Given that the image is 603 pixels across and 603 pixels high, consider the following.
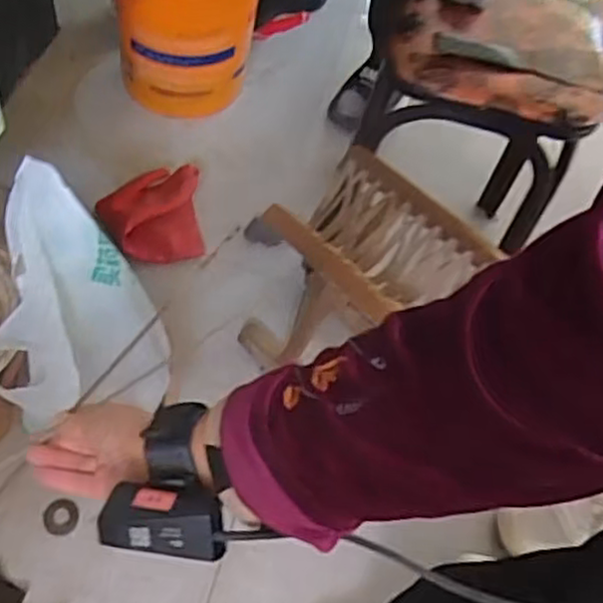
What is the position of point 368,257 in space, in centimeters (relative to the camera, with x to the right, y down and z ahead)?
(8.8, -6.2, 96.2)

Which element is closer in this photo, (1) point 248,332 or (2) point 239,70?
(1) point 248,332

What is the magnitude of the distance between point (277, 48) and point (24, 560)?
1158 mm

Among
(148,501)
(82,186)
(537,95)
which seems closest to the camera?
(148,501)

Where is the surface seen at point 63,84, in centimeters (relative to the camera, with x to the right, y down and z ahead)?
(-53.4, -48.6, 147.5)

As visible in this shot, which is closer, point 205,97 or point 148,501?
point 148,501

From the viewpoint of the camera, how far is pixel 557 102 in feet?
2.91

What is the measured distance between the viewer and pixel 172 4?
3.804 feet

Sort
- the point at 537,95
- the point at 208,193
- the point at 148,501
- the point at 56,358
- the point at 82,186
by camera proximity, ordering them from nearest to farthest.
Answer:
the point at 148,501 < the point at 56,358 < the point at 537,95 < the point at 82,186 < the point at 208,193

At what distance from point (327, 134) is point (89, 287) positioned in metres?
0.81

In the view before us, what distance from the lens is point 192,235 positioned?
1.23 m

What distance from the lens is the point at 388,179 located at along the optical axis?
3.106 ft

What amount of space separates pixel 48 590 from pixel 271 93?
3.422 ft

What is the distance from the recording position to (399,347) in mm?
350

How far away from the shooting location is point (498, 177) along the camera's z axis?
134.4cm

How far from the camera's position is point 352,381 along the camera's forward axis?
363 mm

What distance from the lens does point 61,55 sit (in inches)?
59.08

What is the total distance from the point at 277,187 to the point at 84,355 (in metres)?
0.70

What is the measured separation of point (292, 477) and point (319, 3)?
62.16 inches

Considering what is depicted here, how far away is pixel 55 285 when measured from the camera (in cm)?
80.0

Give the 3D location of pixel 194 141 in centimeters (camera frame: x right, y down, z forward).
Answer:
(-21.9, -33.0, 139.8)

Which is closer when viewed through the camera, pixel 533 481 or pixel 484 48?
pixel 533 481

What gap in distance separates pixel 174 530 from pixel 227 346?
82.7 cm
